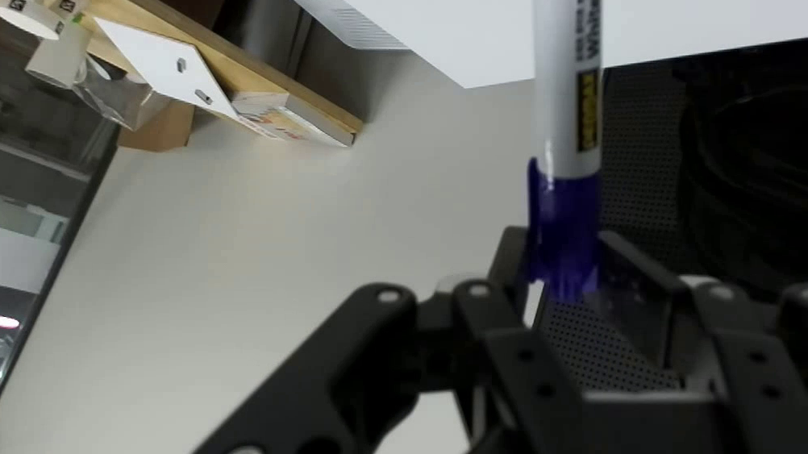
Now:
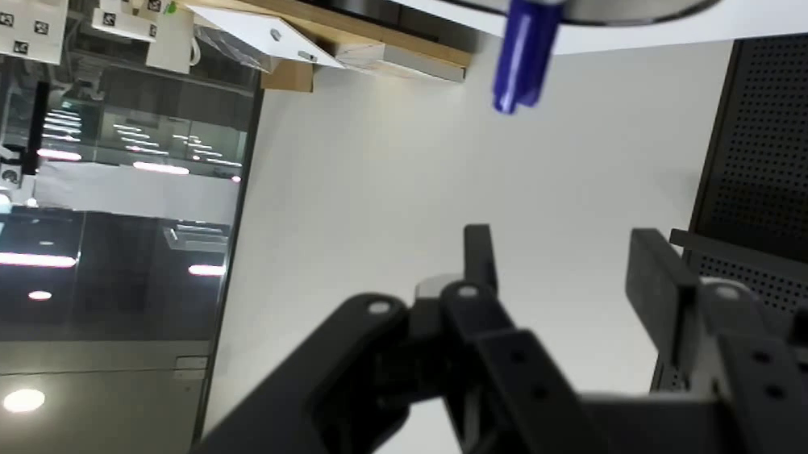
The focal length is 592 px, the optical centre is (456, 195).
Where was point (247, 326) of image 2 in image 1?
[31, 410]
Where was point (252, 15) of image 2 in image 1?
[165, 39]
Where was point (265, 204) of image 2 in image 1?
[90, 269]
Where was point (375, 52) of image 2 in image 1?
[277, 100]
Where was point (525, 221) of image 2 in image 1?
[400, 268]
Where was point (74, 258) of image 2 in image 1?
out of view
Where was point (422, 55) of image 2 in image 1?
[320, 112]
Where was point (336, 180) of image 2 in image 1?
[191, 239]
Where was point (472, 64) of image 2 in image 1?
[362, 131]
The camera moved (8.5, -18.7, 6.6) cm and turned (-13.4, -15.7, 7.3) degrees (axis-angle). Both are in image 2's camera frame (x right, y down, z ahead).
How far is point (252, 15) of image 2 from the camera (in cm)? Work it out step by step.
Match in image 1: (165, 39)
Lens distortion: small
With the camera's turn undone = (165, 39) rotated by (13.4, 15.7, -7.3) degrees = (306, -69)
Disparity in y = -69 - 15 = -84 px
Pixels from centre = -69 - 195 = -264 px
Depth = (focal length × move down - pixels from centre × move ahead) / disparity = (592 × (-18.7) - (-264) × 6.6) / (-84) = (-11070.4 - (-1742.4)) / (-84) = -9328 / (-84) = 111.0 cm
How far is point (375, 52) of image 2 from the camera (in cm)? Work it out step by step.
Match in image 1: (277, 100)
Lens distortion: small
With the camera's turn undone = (277, 100) rotated by (13.4, 15.7, -7.3) degrees = (419, -28)
Disparity in y = -28 - 52 = -80 px
Pixels from centre = -28 - 195 = -223 px
Depth = (focal length × move down - pixels from centre × move ahead) / disparity = (592 × (-18.7) - (-223) × 6.6) / (-80) = (-11070.4 - (-1471.8)) / (-80) = -9598.6 / (-80) = 120.0 cm
